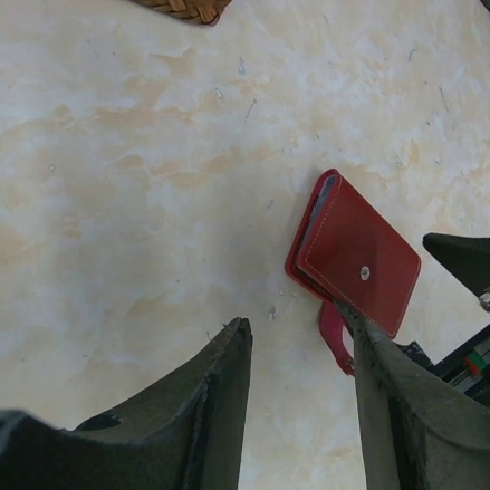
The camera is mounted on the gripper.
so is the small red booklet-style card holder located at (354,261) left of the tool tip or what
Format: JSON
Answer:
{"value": false}
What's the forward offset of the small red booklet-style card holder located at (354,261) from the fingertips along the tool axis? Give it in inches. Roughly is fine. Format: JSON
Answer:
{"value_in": 5}
